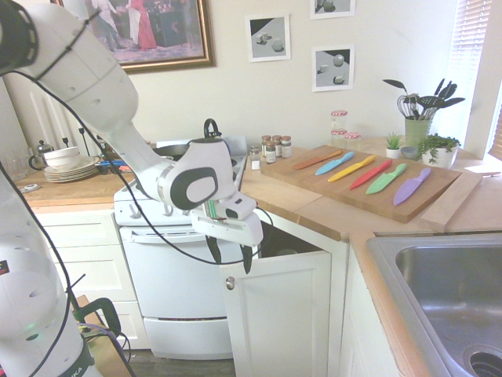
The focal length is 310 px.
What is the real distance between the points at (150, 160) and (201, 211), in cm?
18.0
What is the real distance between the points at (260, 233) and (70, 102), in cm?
45.8
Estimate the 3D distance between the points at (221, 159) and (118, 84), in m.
0.26
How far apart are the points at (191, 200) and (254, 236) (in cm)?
17.5
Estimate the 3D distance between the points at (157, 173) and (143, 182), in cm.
4.6
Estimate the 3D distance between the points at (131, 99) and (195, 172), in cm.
18.5
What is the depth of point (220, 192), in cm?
68.8
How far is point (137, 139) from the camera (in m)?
0.63
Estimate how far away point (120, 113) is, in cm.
48.8
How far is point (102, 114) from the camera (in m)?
0.47
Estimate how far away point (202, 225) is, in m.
0.79
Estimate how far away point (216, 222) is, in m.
0.76
